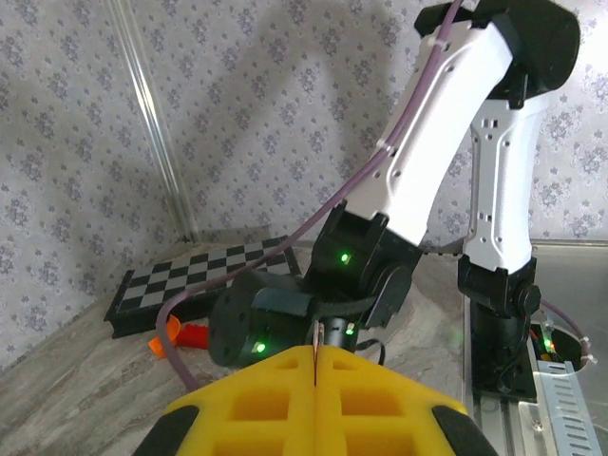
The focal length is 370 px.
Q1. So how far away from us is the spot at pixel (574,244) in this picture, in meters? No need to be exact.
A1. ~0.71 m

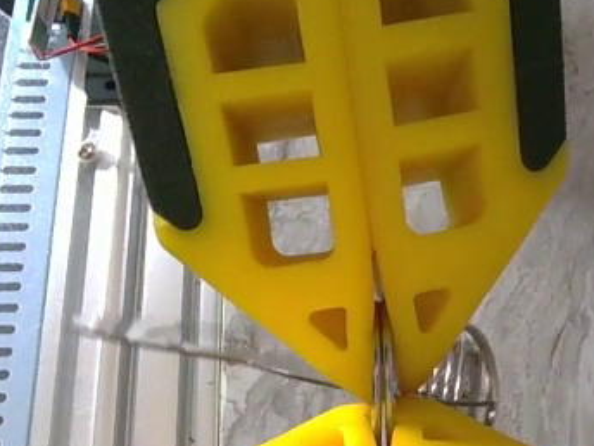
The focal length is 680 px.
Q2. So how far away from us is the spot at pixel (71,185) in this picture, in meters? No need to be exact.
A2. ~0.39 m

